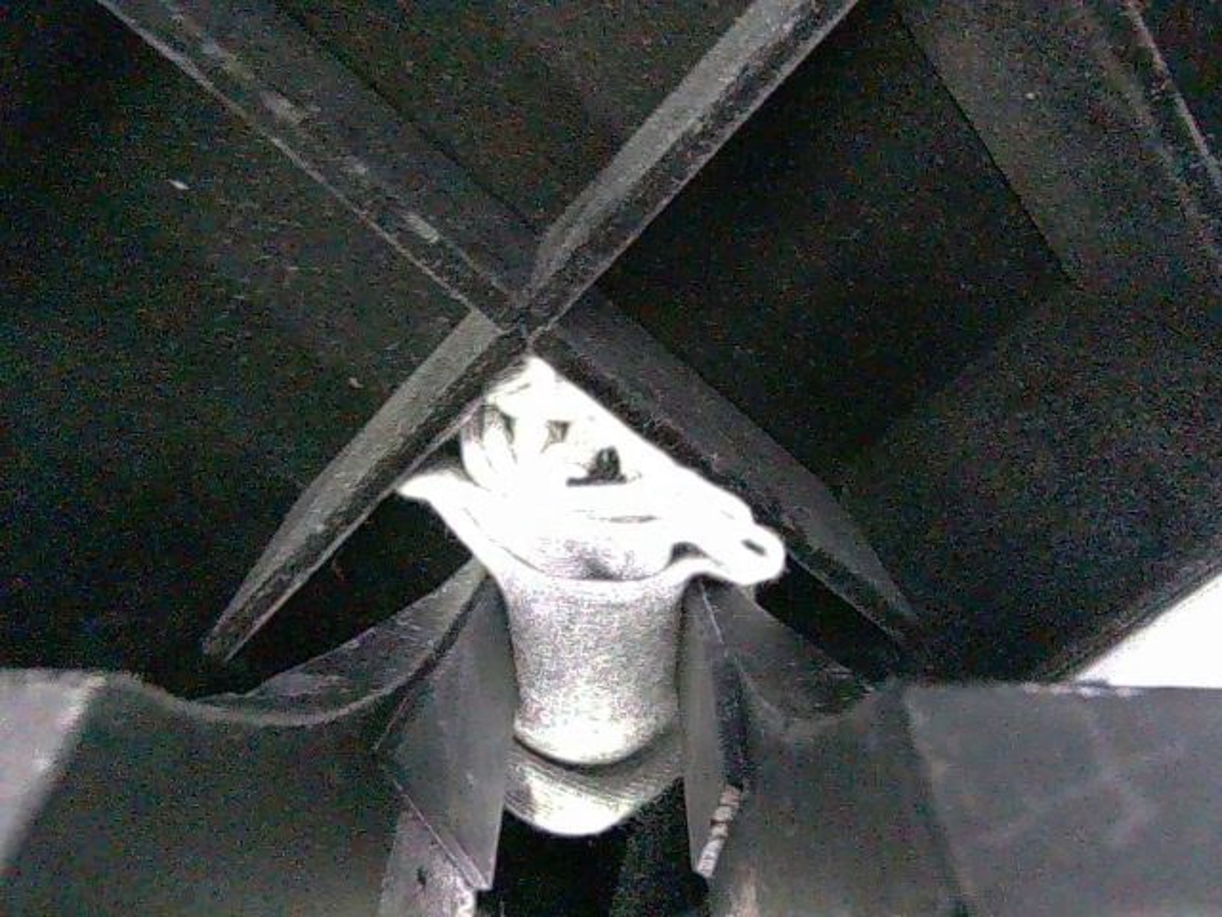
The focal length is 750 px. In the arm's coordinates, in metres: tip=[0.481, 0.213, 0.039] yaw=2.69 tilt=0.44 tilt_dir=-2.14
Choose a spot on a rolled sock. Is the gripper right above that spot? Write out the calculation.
Rolled sock: at (581, 574)
Where the gripper would land: (599, 547)
Offset right in the picture ≈ -0.003 m
Offset up in the picture ≈ 0.015 m (measured parallel to the ground, though from here the point appears below the landing spot)
Picture right, in the arm's axes = (cos(yaw), sin(yaw)) = (cos(2.69), sin(2.69)) = (-0.900, 0.436)
Picture up, in the arm's axes = (-sin(yaw), cos(yaw)) = (-0.436, -0.900)
Move = offset right × picture right + offset up × picture up = -0.003 × (-0.900, 0.436) + 0.015 × (-0.436, -0.900) = (-0.004, -0.015) m
New position = tip + move = (0.481, 0.213) + (-0.004, -0.015) = (0.477, 0.198) m
Distance to move = √((-0.004)² + (-0.015)²) = 0.016 m
Lined up (within 0.02 m)? 0.016 < 0.02, so yes
